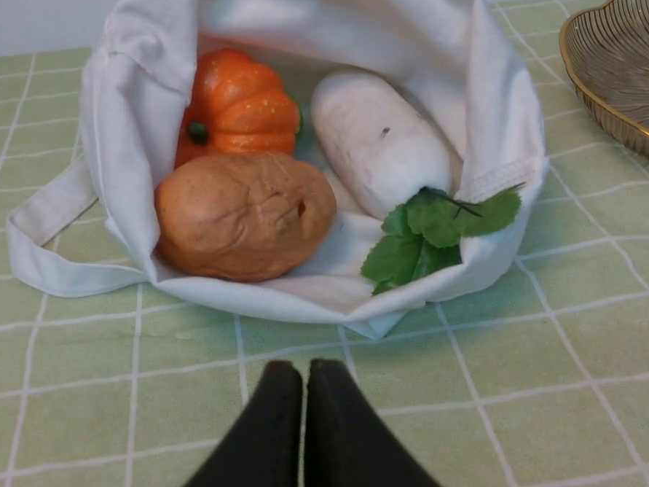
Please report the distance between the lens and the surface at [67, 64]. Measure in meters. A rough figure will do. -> 0.49 m.
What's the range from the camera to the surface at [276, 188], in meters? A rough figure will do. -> That's 0.27 m.
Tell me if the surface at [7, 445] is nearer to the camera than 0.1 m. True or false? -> False.
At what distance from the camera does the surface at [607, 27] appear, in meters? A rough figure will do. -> Maybe 0.43 m.
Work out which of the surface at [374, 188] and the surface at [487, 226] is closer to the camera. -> That would be the surface at [487, 226].
